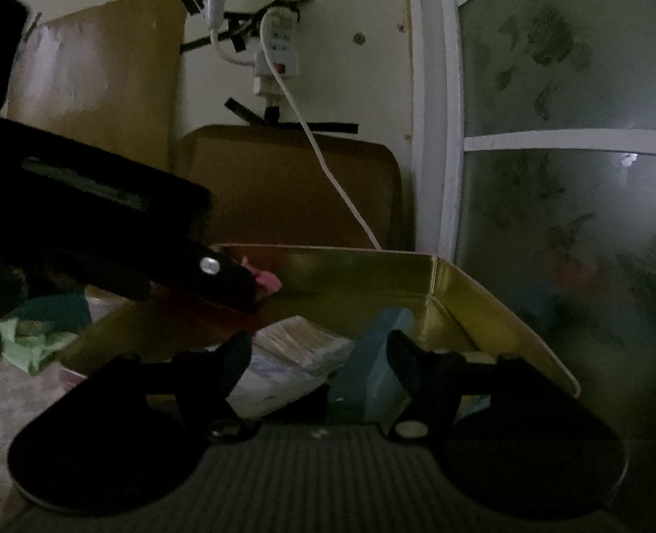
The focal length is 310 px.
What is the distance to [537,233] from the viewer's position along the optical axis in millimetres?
308

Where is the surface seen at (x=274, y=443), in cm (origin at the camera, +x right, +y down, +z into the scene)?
(-1.0, 3.3, 5.2)

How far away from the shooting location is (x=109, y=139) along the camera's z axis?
1.290 feet

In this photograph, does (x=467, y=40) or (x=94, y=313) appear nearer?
(x=94, y=313)

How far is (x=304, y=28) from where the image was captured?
418 millimetres

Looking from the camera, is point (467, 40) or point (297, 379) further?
point (467, 40)

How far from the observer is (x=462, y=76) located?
40.4 centimetres

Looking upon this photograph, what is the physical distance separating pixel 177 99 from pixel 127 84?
0.332ft

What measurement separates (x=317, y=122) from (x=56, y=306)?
49.7 centimetres

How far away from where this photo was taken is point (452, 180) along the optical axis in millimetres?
463

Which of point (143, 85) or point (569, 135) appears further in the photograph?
point (143, 85)

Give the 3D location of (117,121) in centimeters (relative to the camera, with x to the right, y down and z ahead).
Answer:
(-34.4, -23.7, 38.7)

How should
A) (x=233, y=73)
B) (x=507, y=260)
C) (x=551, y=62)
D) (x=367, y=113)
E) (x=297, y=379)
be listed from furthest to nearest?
(x=367, y=113) → (x=233, y=73) → (x=507, y=260) → (x=551, y=62) → (x=297, y=379)

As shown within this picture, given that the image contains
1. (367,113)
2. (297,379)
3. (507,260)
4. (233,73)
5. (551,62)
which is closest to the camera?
(297,379)

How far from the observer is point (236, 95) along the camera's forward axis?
0.430 meters

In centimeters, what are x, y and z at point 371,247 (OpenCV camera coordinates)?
(6.5, -2.9, 46.8)

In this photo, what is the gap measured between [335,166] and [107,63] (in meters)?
0.446

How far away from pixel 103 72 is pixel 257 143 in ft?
1.061

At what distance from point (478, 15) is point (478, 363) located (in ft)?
1.683

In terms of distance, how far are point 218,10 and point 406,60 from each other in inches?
13.07

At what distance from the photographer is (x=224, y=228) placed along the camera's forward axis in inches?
17.74

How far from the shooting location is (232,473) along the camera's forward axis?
4.3 centimetres

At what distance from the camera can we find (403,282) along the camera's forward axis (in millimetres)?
398
